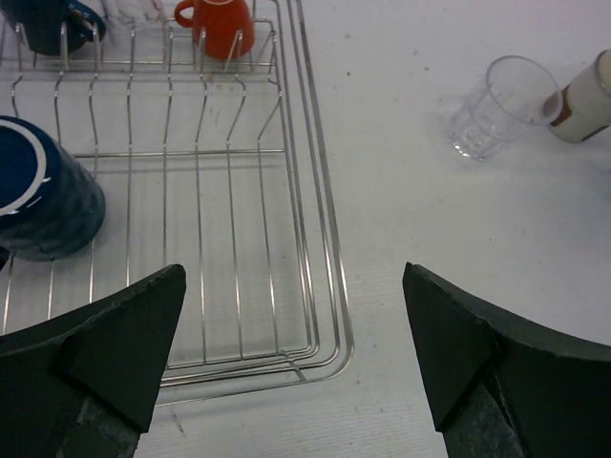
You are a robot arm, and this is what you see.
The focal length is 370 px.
Operator: does the dark blue mug at (41, 18) fall within 66 centimetres of gripper tips
Yes or no?
Robot: Yes.
Operator: I'm aiming for the orange-red mug at (221, 18): left or right from here?
Robot: Left.
Operator: how far r the fingers from the dark blue cup at (52, 200)
(Unit: cm)
Robot: 19.6 centimetres.
Operator: Compute the distance along the gripper's forward axis from the finger tips to the rack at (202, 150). (Unit: cm)
Robot: 24.0 centimetres.
Operator: Advance the TCP 10 centimetres along its approach direction: would it remain short of the orange-red mug at (221, 18)? Yes or no?
Robot: Yes.
Operator: Give the lateral move that would center the gripper on the rack. (Unit: cm)
Robot: Left 10.3 centimetres.
